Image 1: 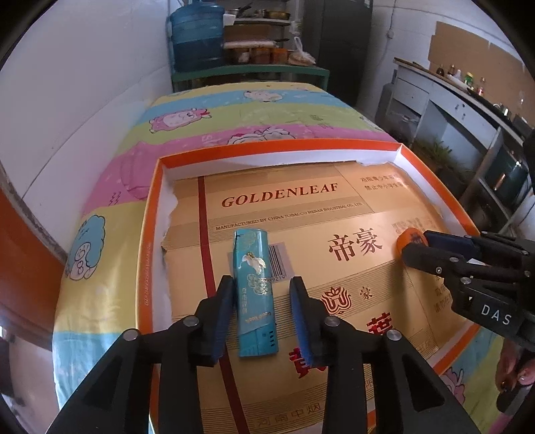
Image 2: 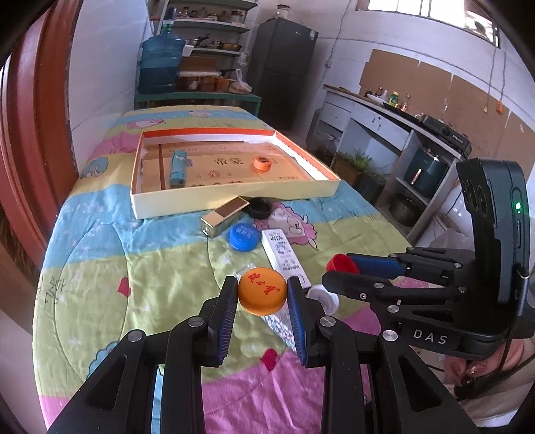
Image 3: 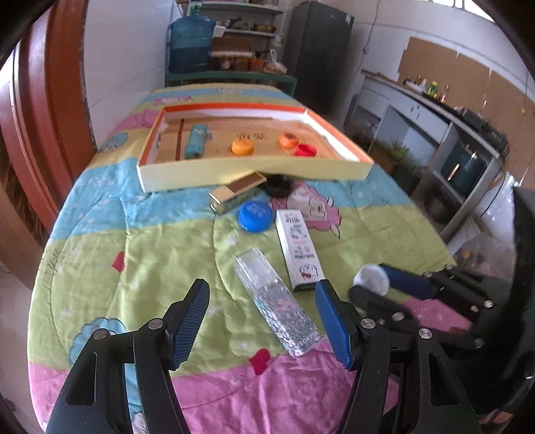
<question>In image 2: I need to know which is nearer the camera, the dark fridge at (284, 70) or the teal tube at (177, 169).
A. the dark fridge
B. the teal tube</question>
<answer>B. the teal tube</answer>
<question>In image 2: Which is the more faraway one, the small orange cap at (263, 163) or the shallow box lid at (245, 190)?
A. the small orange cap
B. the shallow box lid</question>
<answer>A. the small orange cap</answer>
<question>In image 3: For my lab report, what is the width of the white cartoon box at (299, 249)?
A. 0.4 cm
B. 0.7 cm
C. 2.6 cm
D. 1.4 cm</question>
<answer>C. 2.6 cm</answer>
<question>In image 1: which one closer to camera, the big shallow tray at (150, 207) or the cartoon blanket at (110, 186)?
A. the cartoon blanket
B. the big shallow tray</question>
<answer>B. the big shallow tray</answer>
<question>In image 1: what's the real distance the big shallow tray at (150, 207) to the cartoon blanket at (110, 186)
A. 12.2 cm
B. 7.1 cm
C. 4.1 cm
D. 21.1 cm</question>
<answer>A. 12.2 cm</answer>
